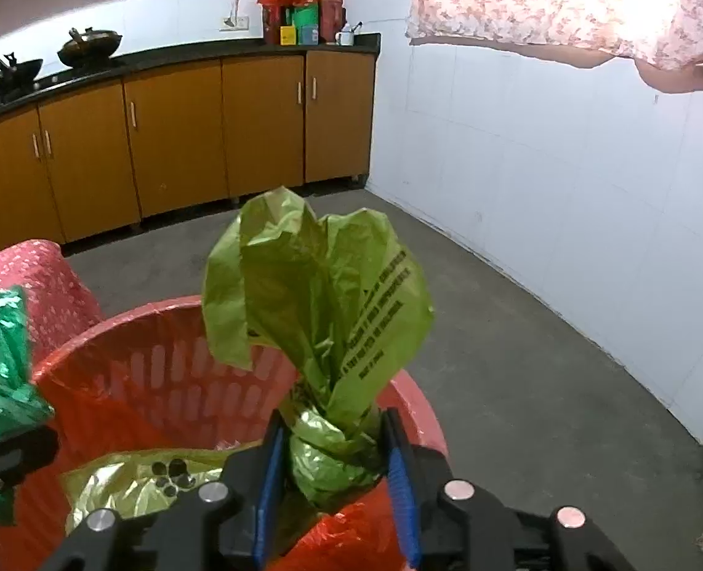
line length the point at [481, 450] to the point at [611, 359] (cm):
61
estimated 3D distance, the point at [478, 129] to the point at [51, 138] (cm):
168
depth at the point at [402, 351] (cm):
8
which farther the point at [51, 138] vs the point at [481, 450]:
point at [51, 138]
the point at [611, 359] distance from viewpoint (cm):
98
